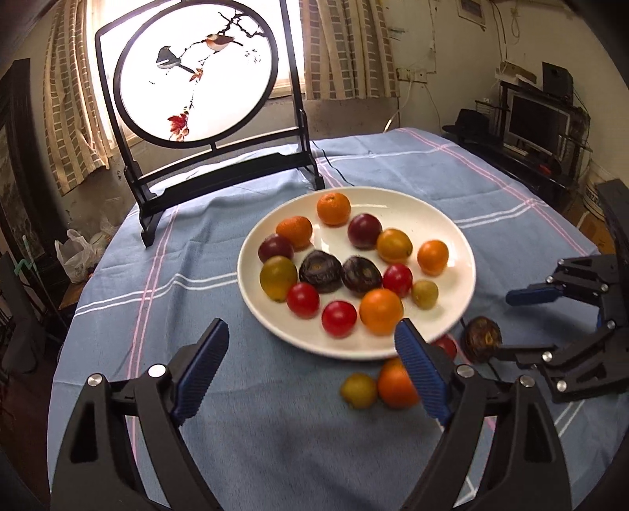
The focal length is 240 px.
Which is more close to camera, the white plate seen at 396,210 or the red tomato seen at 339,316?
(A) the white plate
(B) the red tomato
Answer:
B
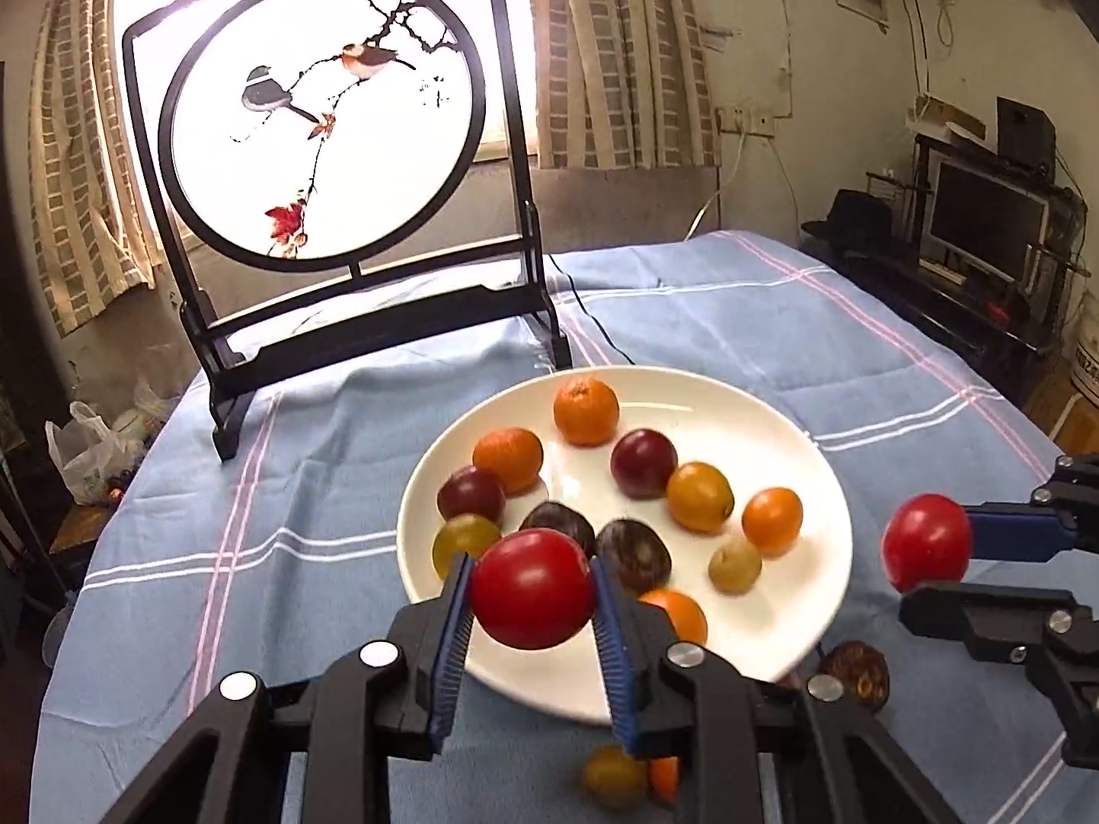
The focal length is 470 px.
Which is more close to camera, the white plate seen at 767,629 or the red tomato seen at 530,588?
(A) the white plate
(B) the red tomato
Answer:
B
